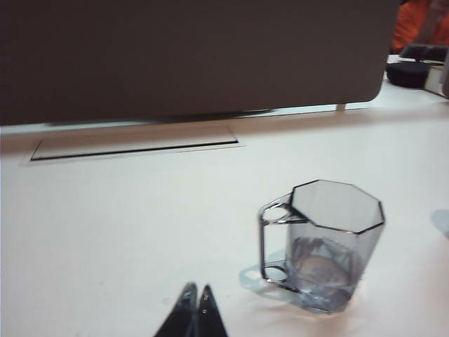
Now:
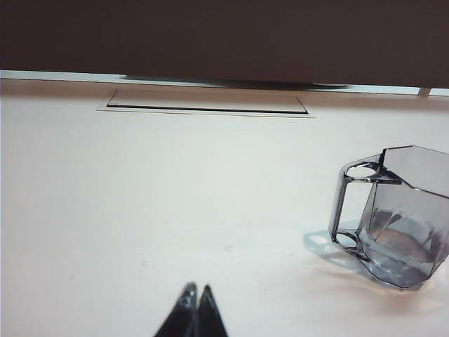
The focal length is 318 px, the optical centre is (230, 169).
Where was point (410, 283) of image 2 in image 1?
[336, 306]
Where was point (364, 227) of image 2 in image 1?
[289, 259]
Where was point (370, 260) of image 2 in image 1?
[299, 291]
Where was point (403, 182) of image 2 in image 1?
[309, 222]
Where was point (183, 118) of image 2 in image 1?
[114, 163]
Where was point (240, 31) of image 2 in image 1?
[163, 71]
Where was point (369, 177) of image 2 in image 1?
[281, 219]
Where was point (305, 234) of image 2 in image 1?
[240, 271]
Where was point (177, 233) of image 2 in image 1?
[112, 295]
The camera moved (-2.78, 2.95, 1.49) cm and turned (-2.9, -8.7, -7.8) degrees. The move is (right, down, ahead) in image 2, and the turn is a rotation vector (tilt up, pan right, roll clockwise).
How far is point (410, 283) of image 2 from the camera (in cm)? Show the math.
Match in image 1: (336, 306)
Lens distortion: small
With the camera's turn undone = (336, 306) rotated by (2.9, 8.7, 7.8) degrees = (370, 312)
Shift in x = 370 - 410 = -40 px
Pixels from centre = 370 - 230 = 140 px
Depth = (focal length * move right - pixels from centre * move ahead) / shift = (318 * (-2.78) - 140 * 1.49) / (-40) = (-884.04 - 208.6) / (-40) = -1092.64 / (-40) = 27.3 cm
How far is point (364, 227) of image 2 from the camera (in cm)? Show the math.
Match in image 1: (289, 259)
Lens distortion: small
With the camera's turn undone = (289, 259) rotated by (2.9, 8.7, 7.8) degrees = (327, 256)
Shift in x = 327 - 364 = -37 px
Pixels from centre = 327 - 230 = 97 px
Depth = (focal length * move right - pixels from centre * move ahead) / shift = (318 * (-2.78) - 97 * 1.49) / (-37) = (-884.04 - 144.53) / (-37) = -1028.57 / (-37) = 27.8 cm
